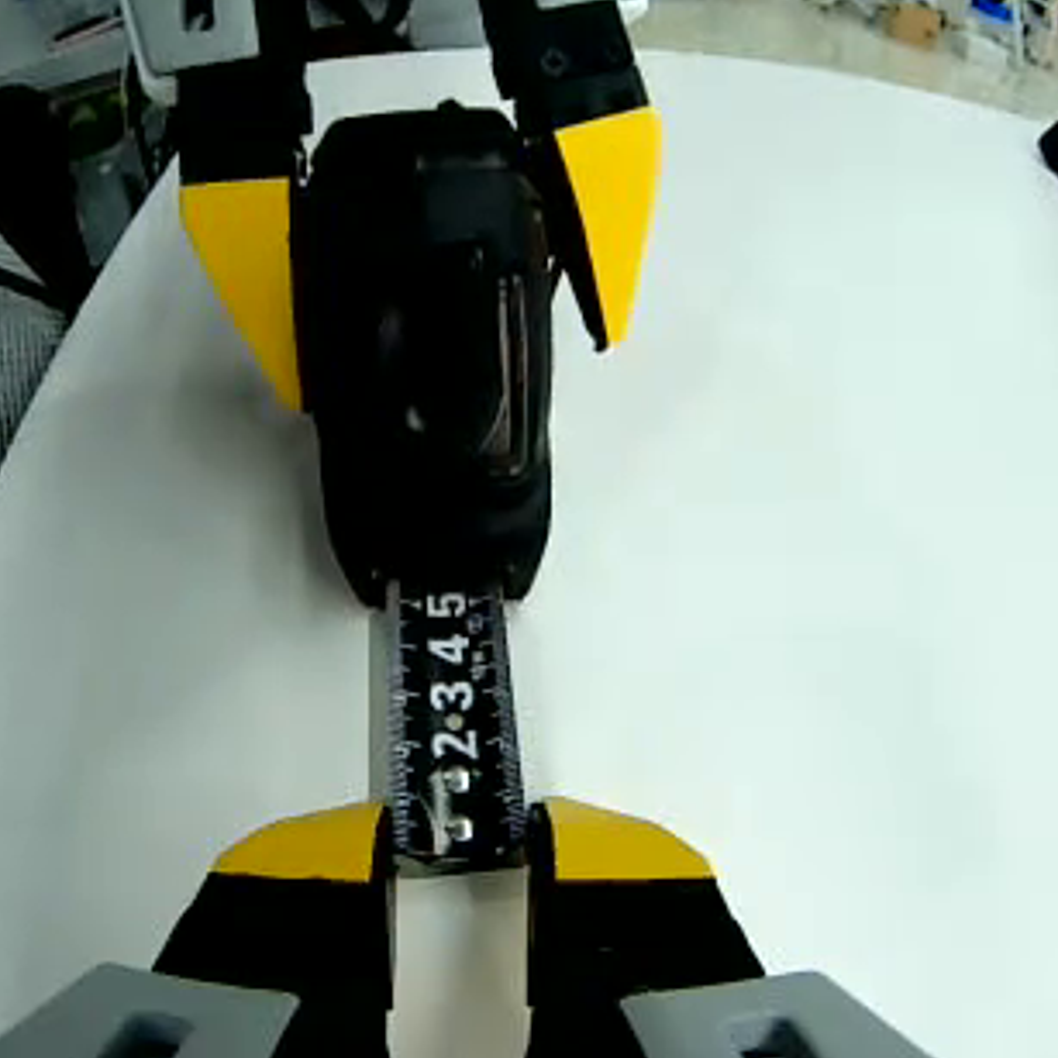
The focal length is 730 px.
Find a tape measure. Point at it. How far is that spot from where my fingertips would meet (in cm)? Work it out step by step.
Where the fingertips would meet: at (485, 775), depth ≈ 12.5 cm
Tape measure: at (449, 704), depth ≈ 12.9 cm
Forward = object depth - fingertip depth = 12.9 - 12.5 = 0.4 cm
Right of the fingertips ≈ -0.7 cm
Down from the fingertips ≈ -1.3 cm
Straight-line distance = √(forward² + right² + down²) = √(0.4² + (-0.7)² + (-1.3)²) = 1.5 cm
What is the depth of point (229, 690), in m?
0.15
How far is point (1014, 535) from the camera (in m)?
0.16
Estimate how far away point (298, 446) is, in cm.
19.3
